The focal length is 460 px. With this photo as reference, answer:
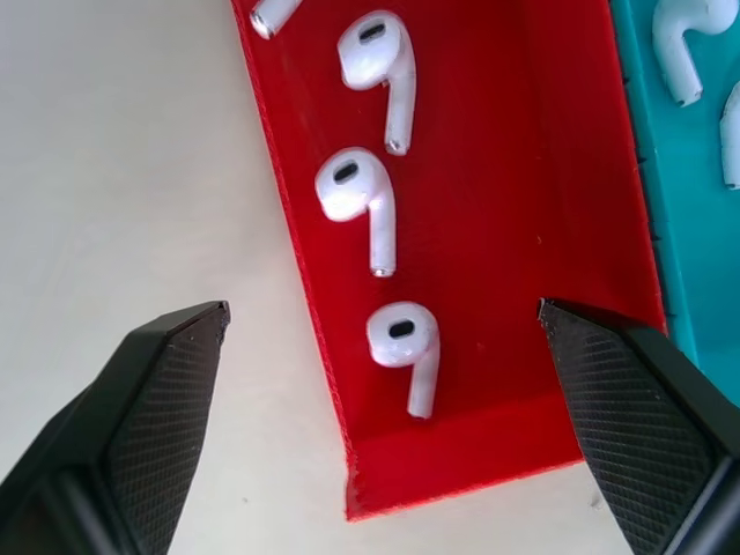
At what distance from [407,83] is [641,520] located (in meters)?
0.12

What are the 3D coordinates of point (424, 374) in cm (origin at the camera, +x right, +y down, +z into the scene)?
(1.7, 2.7, 13.0)

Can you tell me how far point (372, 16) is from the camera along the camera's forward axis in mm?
128

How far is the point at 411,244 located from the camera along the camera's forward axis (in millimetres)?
138

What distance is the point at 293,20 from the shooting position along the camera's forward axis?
0.14 metres

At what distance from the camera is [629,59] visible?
0.10 meters

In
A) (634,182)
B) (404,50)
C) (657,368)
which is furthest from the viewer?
(404,50)

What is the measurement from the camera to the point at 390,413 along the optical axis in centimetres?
13.6

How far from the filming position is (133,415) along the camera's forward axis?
6.1 centimetres

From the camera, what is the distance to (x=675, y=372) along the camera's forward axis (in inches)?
2.54

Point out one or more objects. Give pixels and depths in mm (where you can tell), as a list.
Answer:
- blue tray [682, 174]
- earbuds [405, 348]: 125 mm

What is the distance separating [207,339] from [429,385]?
66 millimetres

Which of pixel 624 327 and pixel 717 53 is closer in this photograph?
pixel 624 327

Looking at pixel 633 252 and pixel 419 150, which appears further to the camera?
pixel 419 150

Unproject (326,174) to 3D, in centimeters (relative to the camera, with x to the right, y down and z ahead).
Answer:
(-1.1, -3.1, 13.1)

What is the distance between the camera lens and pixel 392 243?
5.20 inches

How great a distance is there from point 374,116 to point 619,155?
0.07 m

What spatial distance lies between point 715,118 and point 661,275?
0.07 metres
